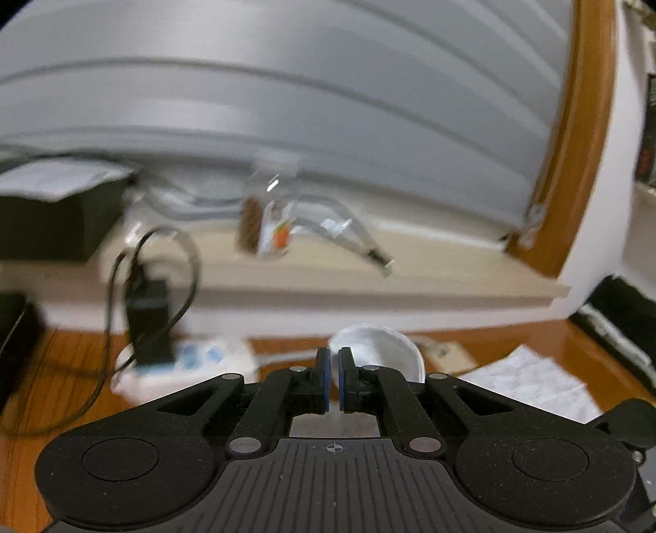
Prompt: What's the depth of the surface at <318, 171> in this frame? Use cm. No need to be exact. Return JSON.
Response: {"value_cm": 31}

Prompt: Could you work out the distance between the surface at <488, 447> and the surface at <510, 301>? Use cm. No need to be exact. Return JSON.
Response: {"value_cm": 50}

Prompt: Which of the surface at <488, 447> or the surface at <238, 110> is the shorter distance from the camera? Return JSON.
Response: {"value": "surface at <488, 447>"}

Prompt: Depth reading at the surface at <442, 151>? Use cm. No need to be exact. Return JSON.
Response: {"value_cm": 36}

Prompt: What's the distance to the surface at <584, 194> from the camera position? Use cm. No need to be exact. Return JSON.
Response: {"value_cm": 41}

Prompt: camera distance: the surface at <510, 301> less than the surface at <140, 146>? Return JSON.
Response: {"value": false}

